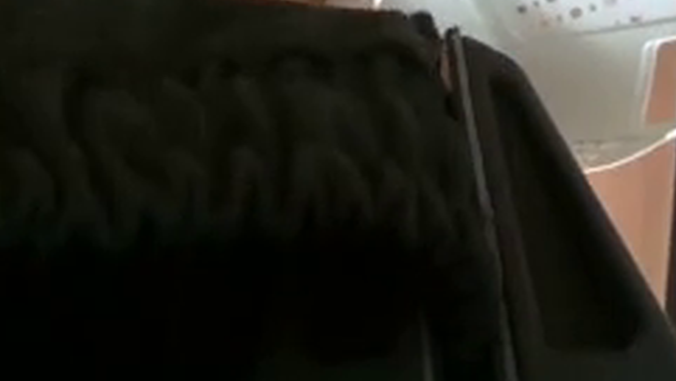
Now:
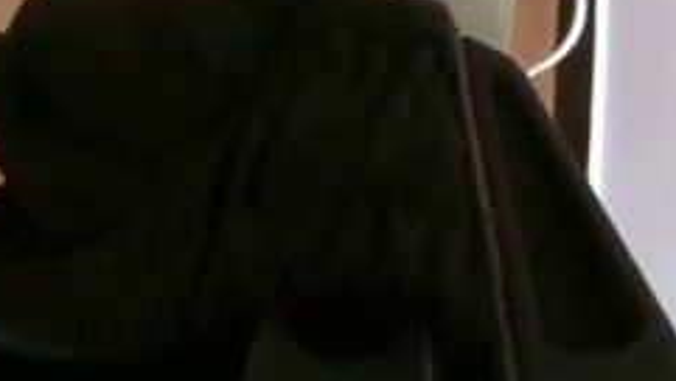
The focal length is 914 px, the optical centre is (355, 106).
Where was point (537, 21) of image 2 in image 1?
[671, 91]
